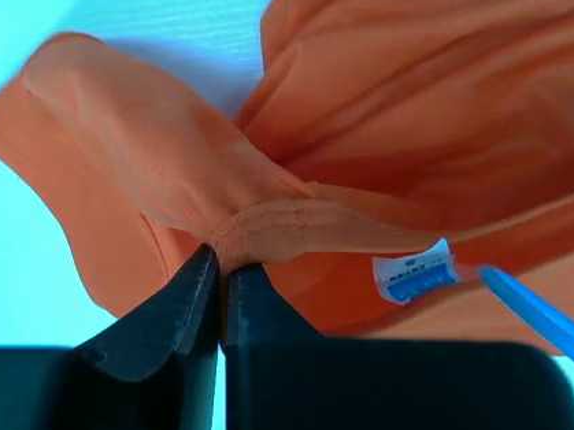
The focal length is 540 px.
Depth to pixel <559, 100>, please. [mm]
259 mm
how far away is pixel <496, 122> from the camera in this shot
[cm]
26.4 cm
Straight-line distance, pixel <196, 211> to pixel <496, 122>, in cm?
17.2 cm
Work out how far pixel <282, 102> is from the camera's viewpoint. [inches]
10.5 in
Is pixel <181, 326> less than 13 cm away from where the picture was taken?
Yes
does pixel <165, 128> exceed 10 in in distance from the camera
No
